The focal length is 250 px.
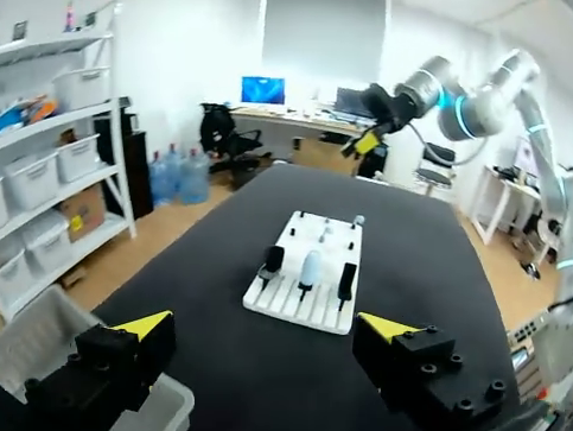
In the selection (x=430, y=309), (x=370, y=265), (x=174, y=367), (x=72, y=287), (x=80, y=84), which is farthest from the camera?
(x=72, y=287)

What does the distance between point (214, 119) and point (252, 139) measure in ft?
1.497

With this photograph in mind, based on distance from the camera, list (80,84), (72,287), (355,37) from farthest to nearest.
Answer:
1. (355,37)
2. (72,287)
3. (80,84)

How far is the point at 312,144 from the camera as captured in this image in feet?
5.268

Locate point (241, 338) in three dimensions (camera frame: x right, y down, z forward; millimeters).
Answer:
(-55, 157, 287)

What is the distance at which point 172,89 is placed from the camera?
2037 millimetres

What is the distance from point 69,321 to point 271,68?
3.216m

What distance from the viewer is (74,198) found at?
3.771 ft

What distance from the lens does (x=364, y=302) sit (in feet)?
1.184

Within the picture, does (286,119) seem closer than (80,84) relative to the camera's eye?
No

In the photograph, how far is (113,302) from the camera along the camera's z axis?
11.64 inches

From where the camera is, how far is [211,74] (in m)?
2.451

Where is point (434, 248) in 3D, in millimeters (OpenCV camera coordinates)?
(351, 74, 511)

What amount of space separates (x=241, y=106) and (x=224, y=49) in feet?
2.559

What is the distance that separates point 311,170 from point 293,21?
2658 millimetres

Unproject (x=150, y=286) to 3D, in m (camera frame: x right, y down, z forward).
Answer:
(-0.213, 0.112, 0.340)

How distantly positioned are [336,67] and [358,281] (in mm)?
2817

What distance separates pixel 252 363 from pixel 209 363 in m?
0.051

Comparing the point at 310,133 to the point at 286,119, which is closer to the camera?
the point at 286,119

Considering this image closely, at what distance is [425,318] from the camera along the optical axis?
331 millimetres

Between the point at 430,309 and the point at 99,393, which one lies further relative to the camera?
the point at 430,309

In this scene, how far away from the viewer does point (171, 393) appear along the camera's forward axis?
15.8cm

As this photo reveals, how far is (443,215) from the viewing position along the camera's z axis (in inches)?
26.87
